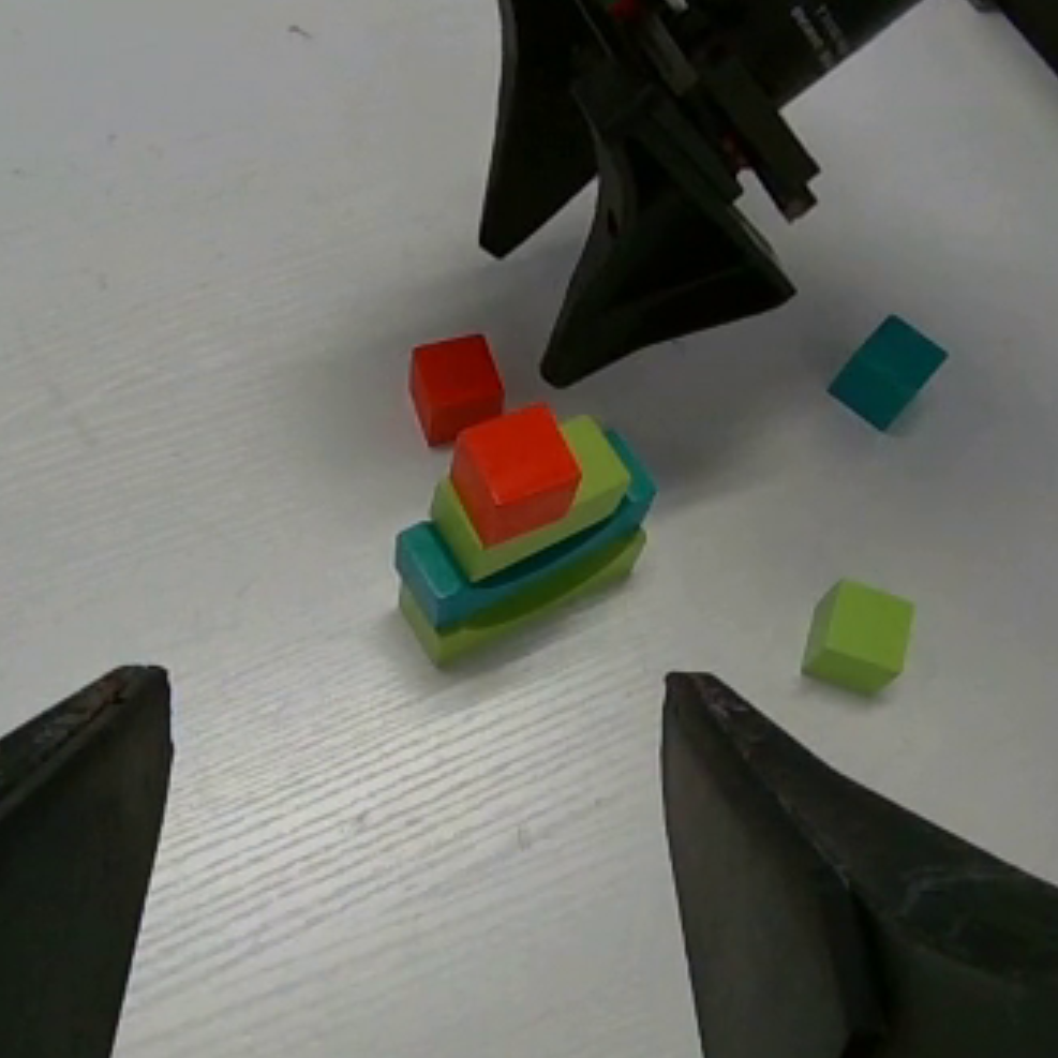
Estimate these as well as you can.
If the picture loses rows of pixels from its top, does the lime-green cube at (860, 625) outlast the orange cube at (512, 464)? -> yes
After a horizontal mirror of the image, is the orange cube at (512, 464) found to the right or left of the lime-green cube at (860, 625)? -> right
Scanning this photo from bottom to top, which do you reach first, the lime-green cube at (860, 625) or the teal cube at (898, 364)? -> the lime-green cube
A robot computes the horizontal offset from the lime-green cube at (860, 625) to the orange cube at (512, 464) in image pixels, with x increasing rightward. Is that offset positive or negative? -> negative
